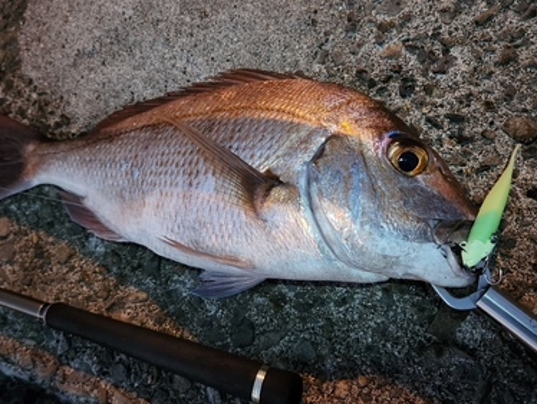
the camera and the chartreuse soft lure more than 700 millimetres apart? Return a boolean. false
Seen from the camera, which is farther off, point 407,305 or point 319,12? point 319,12
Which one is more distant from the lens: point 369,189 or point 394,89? point 394,89
